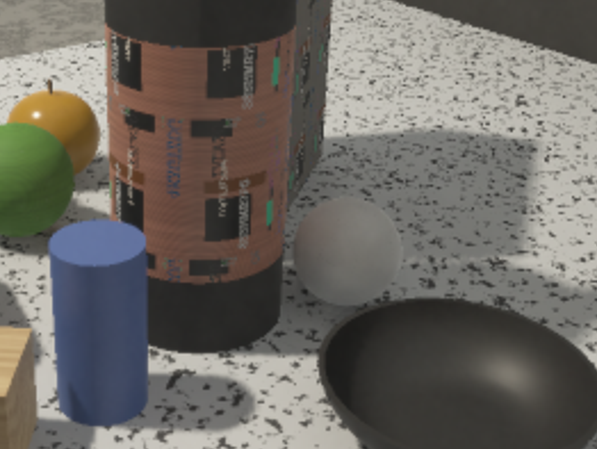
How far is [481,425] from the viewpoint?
0.458m

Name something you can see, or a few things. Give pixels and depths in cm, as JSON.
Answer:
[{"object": "bottle", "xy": [201, 10], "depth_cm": 42.1}]

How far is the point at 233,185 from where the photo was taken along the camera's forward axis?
0.462m

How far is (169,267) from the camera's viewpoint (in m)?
0.478

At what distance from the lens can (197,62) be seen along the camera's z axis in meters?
0.431

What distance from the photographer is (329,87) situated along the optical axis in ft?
2.792

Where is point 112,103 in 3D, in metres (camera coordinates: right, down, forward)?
(-0.085, -0.055, 0.463)

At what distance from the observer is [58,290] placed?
0.421 m

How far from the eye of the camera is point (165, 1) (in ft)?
1.379

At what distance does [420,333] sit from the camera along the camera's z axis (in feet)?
1.620
